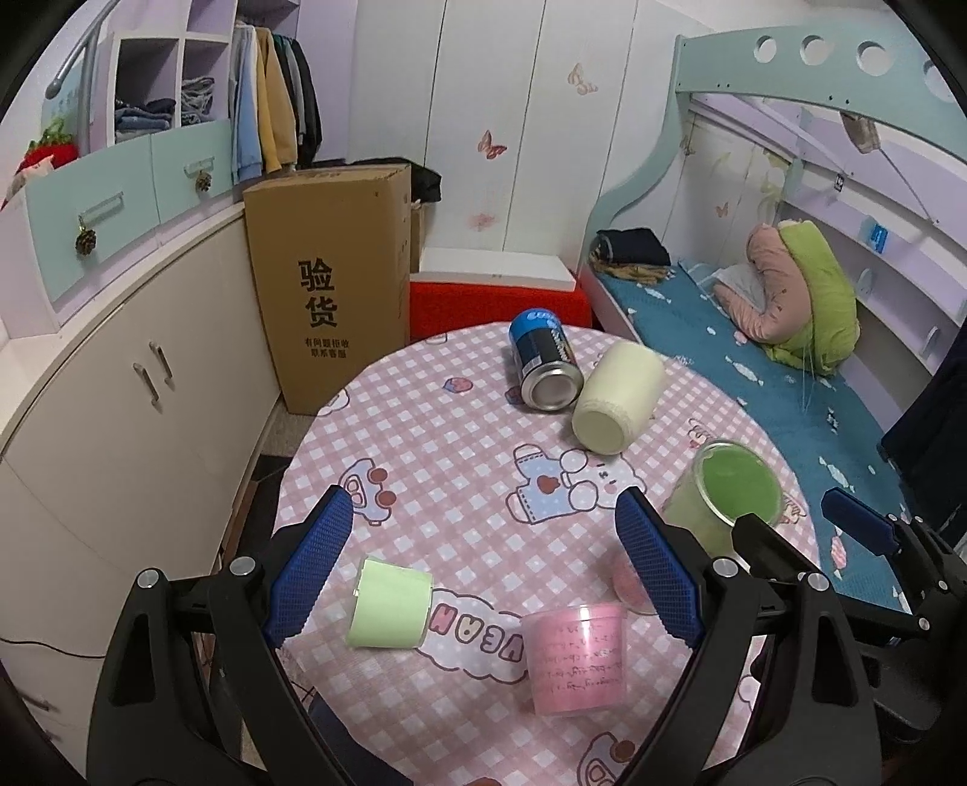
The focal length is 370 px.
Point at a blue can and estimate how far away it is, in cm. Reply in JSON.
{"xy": [552, 380], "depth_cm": 35.5}
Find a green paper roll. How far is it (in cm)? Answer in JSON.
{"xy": [391, 612], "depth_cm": 17.2}
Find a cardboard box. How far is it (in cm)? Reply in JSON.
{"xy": [417, 219], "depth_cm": 121.7}
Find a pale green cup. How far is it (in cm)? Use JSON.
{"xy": [726, 481], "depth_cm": 18.6}
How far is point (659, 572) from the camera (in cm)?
8.0
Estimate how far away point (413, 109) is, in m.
1.174
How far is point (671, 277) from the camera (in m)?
1.536
